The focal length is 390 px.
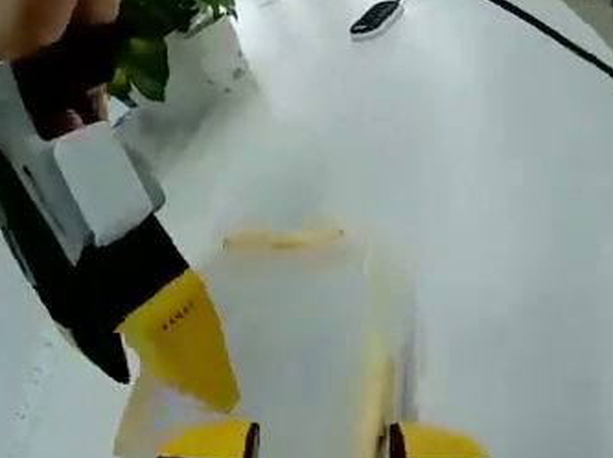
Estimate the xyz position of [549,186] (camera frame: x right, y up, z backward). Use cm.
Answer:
(16.3, 3.0, -22.5)

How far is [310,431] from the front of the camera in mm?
191

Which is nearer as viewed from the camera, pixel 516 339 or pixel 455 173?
pixel 516 339

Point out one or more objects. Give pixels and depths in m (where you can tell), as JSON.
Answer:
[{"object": "container", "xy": [295, 414], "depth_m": 0.201}, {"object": "black cable", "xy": [516, 11]}]

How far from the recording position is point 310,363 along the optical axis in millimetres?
219

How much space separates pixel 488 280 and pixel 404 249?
60mm

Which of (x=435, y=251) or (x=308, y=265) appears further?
(x=308, y=265)

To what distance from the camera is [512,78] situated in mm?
315

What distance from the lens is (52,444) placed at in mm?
250

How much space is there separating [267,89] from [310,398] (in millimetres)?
409

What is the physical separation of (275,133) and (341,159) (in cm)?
10.8

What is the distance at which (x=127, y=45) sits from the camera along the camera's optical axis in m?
0.399

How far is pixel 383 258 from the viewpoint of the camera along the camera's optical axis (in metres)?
0.247

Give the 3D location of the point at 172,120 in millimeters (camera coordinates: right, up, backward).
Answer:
(-203, 164, -547)

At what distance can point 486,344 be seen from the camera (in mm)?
182

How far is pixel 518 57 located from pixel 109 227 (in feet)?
1.334

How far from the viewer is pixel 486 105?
304mm

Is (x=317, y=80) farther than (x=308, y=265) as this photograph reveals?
Yes
